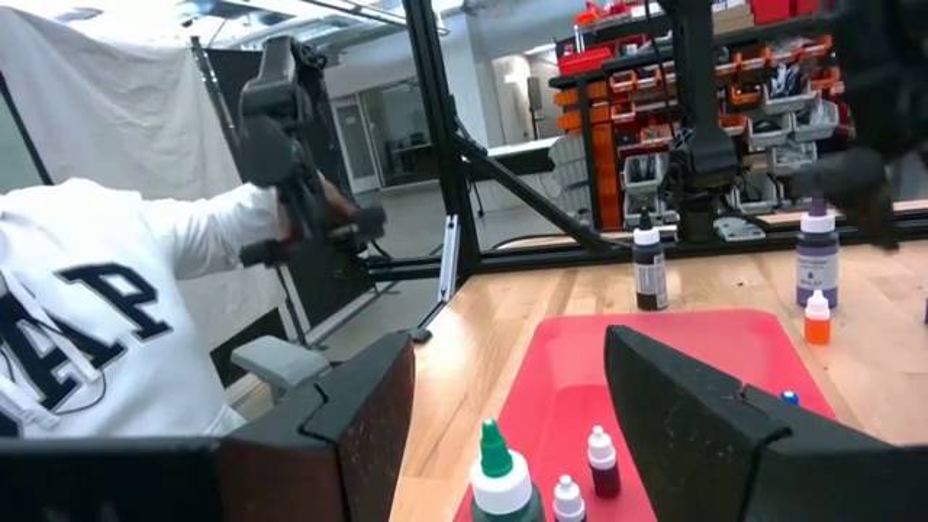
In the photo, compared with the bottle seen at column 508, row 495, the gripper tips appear higher.
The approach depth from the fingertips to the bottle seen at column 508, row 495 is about 8 cm.
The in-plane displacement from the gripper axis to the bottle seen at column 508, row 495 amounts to 1 cm to the right and 13 cm down.
